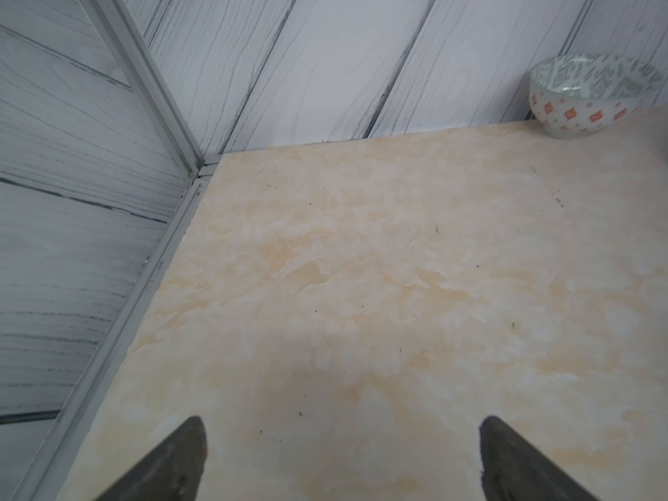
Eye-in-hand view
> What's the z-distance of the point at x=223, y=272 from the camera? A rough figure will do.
275mm
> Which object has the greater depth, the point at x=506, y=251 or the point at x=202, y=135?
the point at x=202, y=135
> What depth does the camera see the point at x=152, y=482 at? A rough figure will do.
64mm
